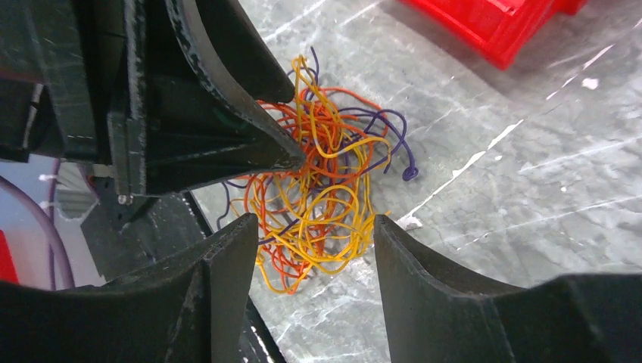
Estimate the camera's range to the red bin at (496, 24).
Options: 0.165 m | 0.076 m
0.165 m
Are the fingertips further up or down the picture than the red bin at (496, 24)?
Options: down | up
down
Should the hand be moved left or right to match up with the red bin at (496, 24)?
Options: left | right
right
